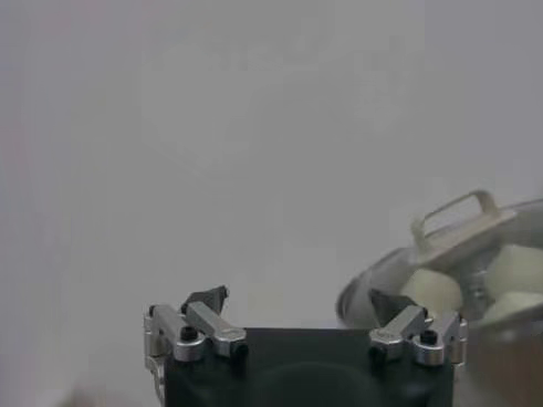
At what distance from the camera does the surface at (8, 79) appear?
~68.5 cm

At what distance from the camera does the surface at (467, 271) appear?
~43.6 cm

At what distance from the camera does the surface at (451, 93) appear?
~69.0 cm

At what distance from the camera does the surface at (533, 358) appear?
~22.9 cm

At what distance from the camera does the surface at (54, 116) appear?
~68.4 cm

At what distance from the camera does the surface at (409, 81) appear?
~68.9 cm

